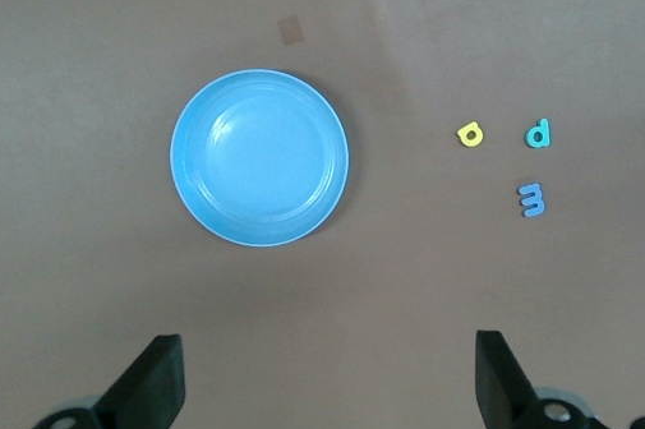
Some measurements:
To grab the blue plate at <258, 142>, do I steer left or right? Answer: Left
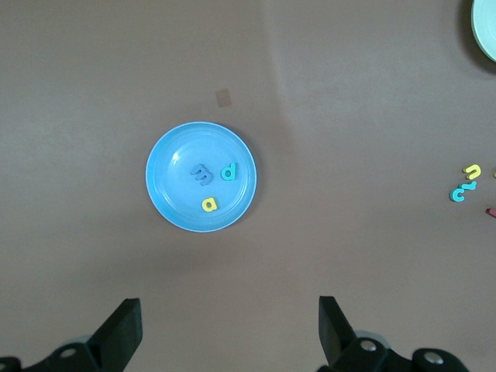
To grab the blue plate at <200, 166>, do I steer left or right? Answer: Left
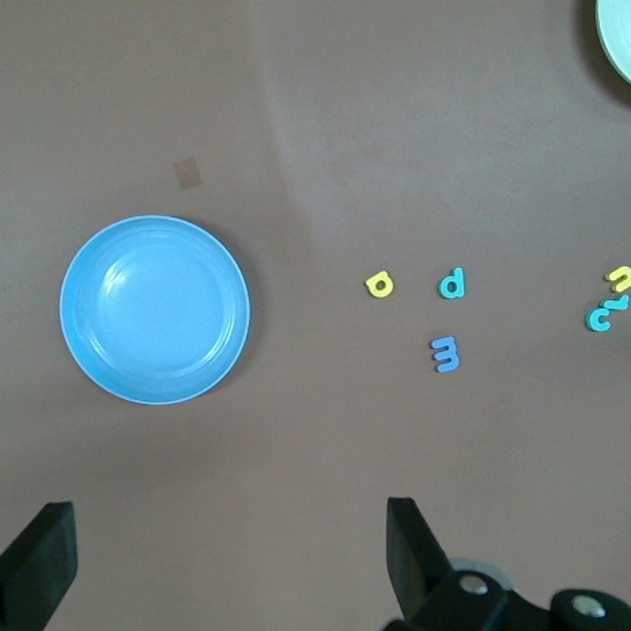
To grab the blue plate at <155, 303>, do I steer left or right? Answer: Left
